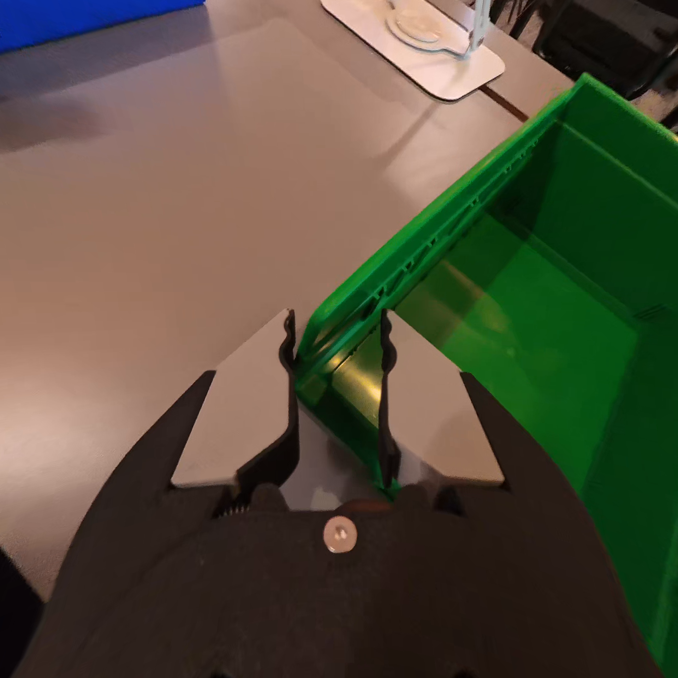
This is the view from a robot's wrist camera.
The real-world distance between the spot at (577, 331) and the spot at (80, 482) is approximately 36 cm.
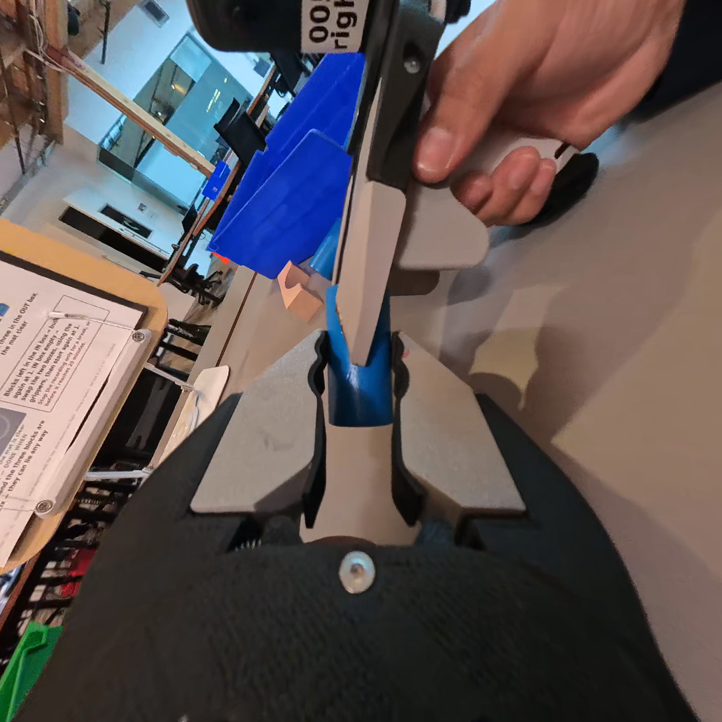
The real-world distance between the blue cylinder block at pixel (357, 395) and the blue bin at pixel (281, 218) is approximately 30 cm.
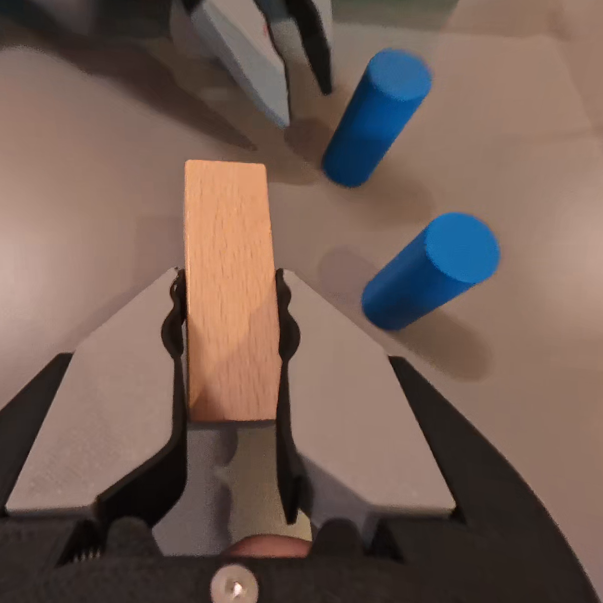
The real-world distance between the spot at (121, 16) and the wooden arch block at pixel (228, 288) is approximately 23 cm.
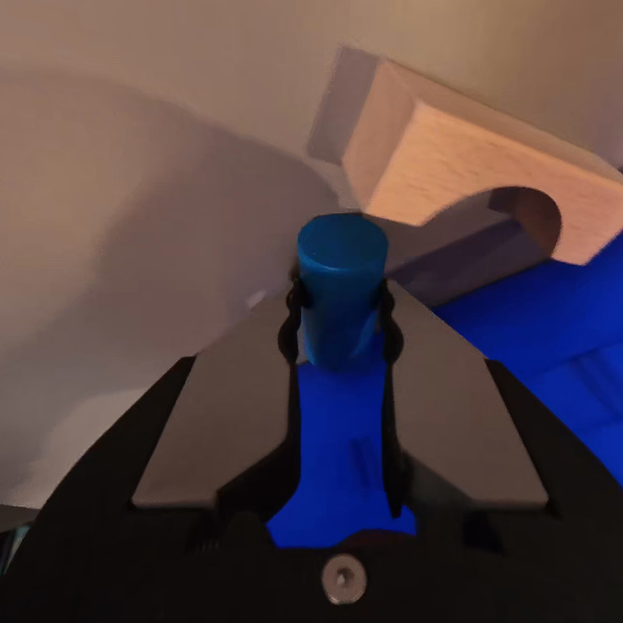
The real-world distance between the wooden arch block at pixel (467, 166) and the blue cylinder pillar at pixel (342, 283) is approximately 5 cm.
